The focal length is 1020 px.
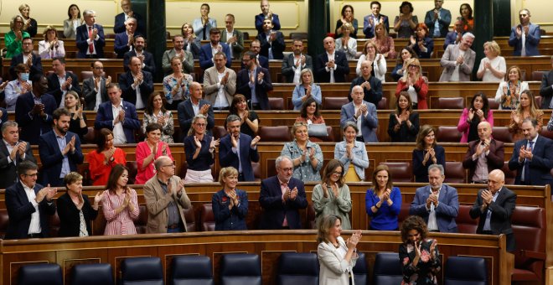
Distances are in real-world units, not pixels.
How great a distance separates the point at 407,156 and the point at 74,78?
145 inches

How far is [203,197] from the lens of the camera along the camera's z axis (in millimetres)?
8742

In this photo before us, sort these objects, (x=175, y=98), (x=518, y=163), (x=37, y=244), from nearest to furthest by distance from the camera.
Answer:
(x=37, y=244)
(x=518, y=163)
(x=175, y=98)

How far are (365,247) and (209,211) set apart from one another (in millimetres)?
1441

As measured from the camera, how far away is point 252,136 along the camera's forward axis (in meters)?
9.96

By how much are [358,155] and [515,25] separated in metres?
6.12

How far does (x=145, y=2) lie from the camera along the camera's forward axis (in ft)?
48.7

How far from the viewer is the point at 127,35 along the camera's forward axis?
12273 mm

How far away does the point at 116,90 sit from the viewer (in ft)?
32.4

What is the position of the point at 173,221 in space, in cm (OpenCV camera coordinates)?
(-83, 64, 820)

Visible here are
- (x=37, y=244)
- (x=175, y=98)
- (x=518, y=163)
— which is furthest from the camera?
(x=175, y=98)

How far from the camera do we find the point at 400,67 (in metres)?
11.7

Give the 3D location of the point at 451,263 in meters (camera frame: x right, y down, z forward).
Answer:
(1.33, 0.92, 7.77)

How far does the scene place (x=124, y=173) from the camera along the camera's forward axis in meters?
8.05

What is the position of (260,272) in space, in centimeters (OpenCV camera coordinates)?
(-12, 102, 799)

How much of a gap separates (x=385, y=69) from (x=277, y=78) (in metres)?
1.62

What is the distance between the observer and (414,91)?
1101cm

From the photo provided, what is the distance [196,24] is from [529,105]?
17.9 ft

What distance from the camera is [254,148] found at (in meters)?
9.14

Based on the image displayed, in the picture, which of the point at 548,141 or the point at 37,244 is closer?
the point at 37,244

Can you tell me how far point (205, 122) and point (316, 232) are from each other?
176cm

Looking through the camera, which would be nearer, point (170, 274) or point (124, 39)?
point (170, 274)

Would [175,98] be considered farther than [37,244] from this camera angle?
Yes
